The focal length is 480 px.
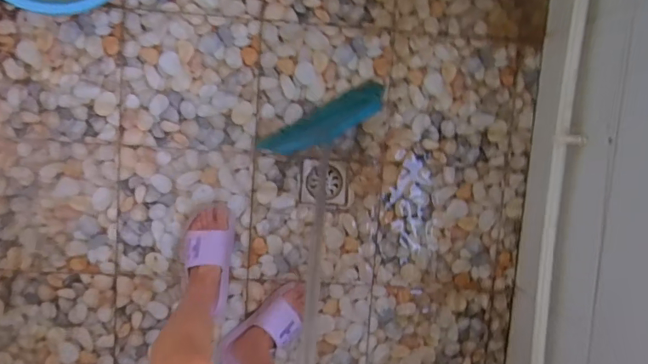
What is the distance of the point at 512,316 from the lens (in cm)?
130.5

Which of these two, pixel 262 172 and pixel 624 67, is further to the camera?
pixel 262 172

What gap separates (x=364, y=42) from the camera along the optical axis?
115.0cm

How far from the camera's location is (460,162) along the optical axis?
121.4 centimetres

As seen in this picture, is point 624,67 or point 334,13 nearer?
point 624,67

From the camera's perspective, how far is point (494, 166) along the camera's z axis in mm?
1223

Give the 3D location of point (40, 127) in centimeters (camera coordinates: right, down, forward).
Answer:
(-65.7, -12.5, 111.9)

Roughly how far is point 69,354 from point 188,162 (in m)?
0.571

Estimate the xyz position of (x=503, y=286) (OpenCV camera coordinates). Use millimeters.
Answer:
(475, 277, 1282)

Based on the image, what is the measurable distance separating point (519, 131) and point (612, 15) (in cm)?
36.1

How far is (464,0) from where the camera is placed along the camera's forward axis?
3.755ft

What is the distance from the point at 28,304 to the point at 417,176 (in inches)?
39.49

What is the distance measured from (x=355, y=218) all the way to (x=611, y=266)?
0.557 metres

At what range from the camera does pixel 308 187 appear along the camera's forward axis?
118.4cm

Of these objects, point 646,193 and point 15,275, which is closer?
point 646,193

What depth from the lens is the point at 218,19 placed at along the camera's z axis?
1.118 m

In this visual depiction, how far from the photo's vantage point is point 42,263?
1.165 metres

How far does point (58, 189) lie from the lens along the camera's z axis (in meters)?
1.147

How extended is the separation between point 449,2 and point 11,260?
1216 mm

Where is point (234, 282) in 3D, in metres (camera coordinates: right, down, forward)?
(-0.223, 0.251, 1.202)

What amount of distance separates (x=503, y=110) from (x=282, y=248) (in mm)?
650
